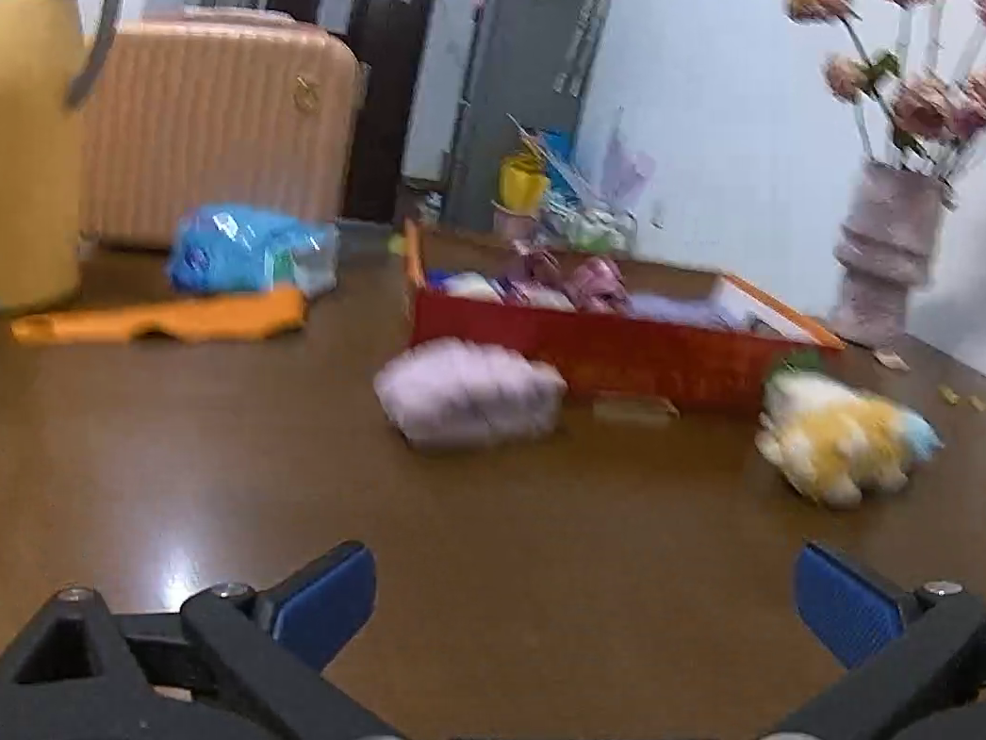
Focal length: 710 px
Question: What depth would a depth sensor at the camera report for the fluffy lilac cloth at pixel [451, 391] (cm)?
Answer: about 37.8 centimeters

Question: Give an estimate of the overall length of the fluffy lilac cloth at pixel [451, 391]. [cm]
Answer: about 11.2 centimeters

